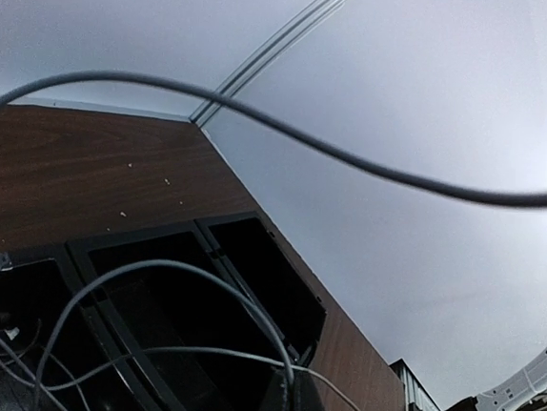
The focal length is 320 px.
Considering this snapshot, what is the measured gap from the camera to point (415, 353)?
2.015 ft

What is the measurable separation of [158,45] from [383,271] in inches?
22.41

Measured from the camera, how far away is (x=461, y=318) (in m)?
0.58

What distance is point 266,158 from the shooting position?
0.65 meters

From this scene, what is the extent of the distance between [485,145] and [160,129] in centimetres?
59.5

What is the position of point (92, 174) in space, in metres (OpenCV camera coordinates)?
(-0.191, -0.033, 0.303)

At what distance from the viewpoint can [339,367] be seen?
0.43 meters

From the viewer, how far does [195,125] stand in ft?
2.03

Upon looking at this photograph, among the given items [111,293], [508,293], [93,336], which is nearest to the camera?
[93,336]

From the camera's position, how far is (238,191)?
574 millimetres

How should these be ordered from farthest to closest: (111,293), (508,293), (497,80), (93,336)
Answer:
(508,293) → (497,80) → (111,293) → (93,336)

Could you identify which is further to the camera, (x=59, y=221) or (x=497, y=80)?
(x=497, y=80)

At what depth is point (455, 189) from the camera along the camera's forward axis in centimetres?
55.2

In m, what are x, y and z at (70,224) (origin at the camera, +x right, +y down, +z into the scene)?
(-0.177, 0.015, 0.241)

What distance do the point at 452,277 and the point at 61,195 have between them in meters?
0.66

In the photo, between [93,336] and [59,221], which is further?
[59,221]

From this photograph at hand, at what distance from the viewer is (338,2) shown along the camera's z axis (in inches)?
21.97

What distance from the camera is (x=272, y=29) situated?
563mm

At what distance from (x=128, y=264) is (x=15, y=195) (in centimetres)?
12.8

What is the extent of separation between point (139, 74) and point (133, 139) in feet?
0.34

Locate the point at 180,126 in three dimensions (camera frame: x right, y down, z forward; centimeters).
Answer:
(-17.0, -14.4, 55.8)

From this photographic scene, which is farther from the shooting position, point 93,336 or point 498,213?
point 498,213

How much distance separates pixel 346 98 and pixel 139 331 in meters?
0.54
